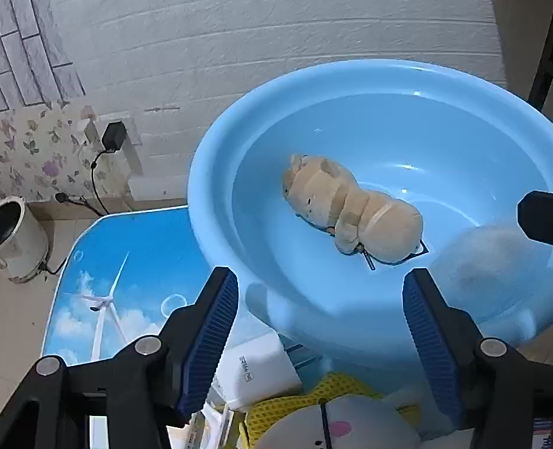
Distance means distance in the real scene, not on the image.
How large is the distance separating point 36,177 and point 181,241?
0.981 metres

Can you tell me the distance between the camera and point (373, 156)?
0.304m

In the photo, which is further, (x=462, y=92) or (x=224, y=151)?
(x=462, y=92)

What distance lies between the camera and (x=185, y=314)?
0.093 meters

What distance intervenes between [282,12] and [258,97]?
1.515 ft

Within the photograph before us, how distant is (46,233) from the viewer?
107.4cm

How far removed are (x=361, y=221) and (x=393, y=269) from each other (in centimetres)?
4.5

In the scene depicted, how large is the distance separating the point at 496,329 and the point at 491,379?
2.89 inches

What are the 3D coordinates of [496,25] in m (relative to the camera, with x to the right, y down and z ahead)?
(0.459, -0.414, 0.571)

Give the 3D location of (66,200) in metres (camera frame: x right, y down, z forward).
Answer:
(-0.685, -0.056, 1.034)

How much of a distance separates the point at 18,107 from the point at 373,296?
3.310ft

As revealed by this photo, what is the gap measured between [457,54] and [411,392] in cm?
72.7

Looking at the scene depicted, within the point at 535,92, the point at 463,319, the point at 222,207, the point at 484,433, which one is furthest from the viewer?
the point at 535,92

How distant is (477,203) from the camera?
266 millimetres

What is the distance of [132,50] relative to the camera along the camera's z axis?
66.5cm

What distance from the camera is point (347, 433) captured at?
139 millimetres

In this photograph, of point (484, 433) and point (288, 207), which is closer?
point (484, 433)

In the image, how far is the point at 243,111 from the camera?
0.816 feet

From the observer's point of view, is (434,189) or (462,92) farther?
(434,189)

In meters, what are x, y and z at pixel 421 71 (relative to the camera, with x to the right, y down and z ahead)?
(0.121, -0.128, 0.266)

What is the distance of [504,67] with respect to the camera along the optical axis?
650 millimetres

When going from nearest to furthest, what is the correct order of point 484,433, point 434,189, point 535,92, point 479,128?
point 484,433, point 479,128, point 434,189, point 535,92

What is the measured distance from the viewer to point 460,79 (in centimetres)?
25.1
